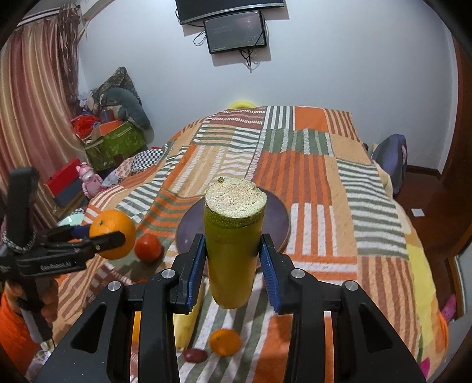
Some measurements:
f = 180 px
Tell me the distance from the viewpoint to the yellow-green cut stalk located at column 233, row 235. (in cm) Estimated at 9cm.
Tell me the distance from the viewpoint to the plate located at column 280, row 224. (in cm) Estimated at 28cm.
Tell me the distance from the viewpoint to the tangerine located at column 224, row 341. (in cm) Estimated at 14cm.
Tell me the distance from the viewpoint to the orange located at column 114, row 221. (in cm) Estimated at 18cm.
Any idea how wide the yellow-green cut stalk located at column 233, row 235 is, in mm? Best guess: 30mm.
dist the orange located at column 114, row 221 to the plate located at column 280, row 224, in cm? The distance is about 23cm.
